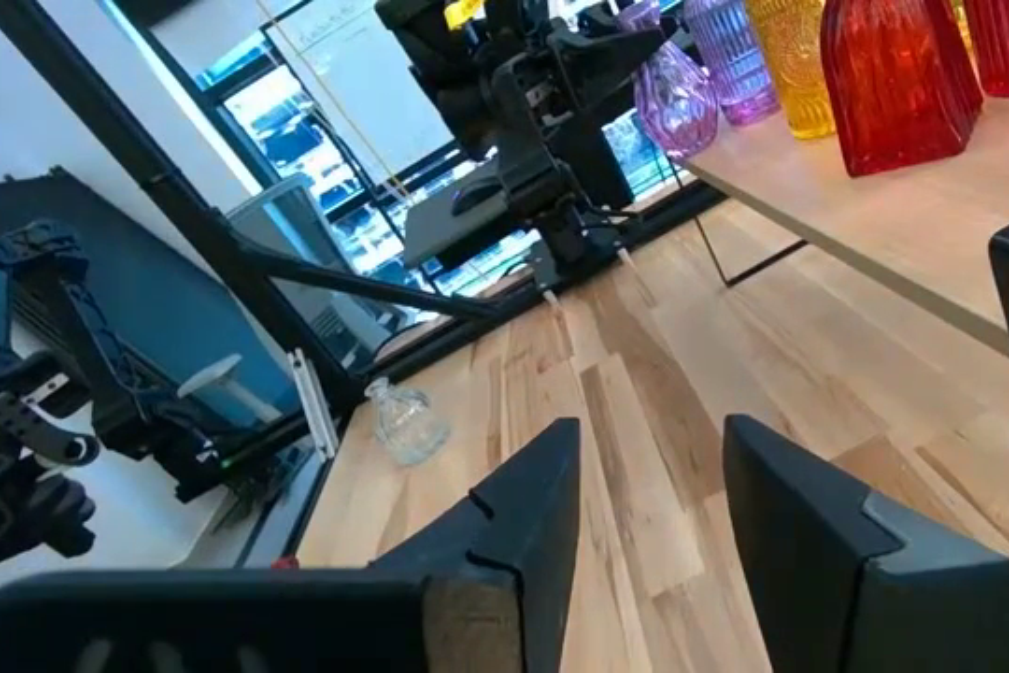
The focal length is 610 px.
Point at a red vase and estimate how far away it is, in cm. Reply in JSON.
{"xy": [907, 100], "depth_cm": 26.4}
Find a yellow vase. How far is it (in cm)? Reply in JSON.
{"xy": [791, 43], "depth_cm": 34.1}
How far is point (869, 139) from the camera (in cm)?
28.0
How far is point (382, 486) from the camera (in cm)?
60.0
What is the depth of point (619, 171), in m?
1.150
